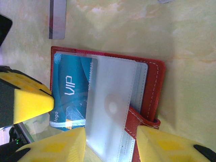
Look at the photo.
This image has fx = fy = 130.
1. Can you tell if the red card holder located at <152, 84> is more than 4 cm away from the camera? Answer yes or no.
yes
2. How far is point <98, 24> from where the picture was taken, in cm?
Around 13.0 cm.
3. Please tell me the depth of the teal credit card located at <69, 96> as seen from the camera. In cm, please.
Its depth is about 14.1 cm.
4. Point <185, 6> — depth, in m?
Looks like 0.078 m.
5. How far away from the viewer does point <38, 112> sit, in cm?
The camera is 13.9 cm from point <38, 112>.
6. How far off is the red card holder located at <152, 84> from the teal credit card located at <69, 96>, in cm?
9.0 cm
